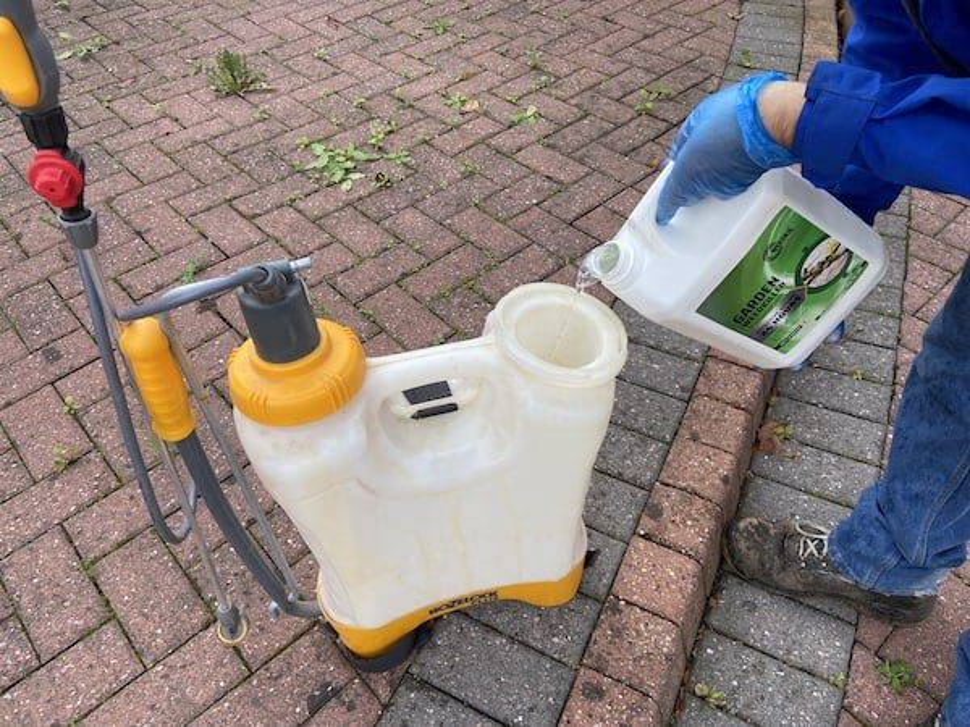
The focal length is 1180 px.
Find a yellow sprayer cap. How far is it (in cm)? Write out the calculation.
Pixel: (298, 380)
Edge pixels: (233, 398), (366, 361)
Span in pixels = √((366 - 233)² + (398 - 361)²) = 138 px
True span ≈ 11.7 cm
Depth = focal length × true span / span in pixels = 1180 × 11.7 / 138 = 100.0 cm
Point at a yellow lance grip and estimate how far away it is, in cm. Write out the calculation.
Pixel: (157, 378)
Edge pixels: (134, 320), (181, 440)
Span in pixels = √((181 - 134)² + (440 - 320)²) = 129 px
True span ≈ 11.0 cm
Depth = focal length × true span / span in pixels = 1180 × 11.0 / 129 = 100.6 cm
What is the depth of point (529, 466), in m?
1.127
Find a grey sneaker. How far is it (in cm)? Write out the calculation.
Pixel: (809, 567)
Edge pixels: (728, 533), (925, 617)
Span in pixels = √((925 - 728)² + (617 - 533)²) = 214 px
True span ≈ 25.7 cm
Depth = focal length × true span / span in pixels = 1180 × 25.7 / 214 = 141.7 cm
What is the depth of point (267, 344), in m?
0.986
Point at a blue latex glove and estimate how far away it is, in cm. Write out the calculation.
Pixel: (721, 149)
Edge pixels: (658, 223), (783, 76)
Span in pixels = √((783 - 658)² + (223 - 76)²) = 193 px
True span ≈ 17.9 cm
Depth = focal length × true span / span in pixels = 1180 × 17.9 / 193 = 109.4 cm
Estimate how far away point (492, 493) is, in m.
1.152
